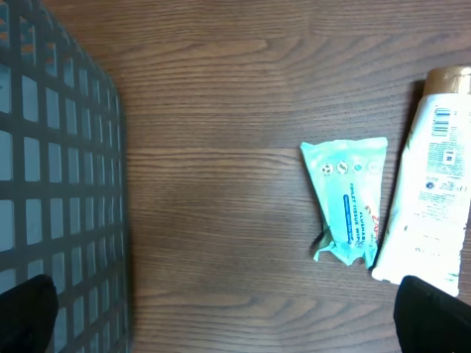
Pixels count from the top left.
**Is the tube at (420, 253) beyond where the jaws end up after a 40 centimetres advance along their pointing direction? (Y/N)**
N

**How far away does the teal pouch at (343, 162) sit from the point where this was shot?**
It's roughly 31.5 centimetres from the lens.

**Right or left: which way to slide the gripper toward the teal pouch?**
Right, as far as I can tell.

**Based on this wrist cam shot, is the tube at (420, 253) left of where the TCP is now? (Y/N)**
N

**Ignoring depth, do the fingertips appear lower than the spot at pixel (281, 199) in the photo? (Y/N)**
Y.

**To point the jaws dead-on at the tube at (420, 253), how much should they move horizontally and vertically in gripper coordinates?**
Move 19.2 centimetres right and 12.6 centimetres down.

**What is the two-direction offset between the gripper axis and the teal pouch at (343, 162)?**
It's 12.1 centimetres right and 5.1 centimetres down.

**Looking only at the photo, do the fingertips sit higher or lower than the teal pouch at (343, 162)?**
In the photo, the fingertips appear lower than the teal pouch at (343, 162).

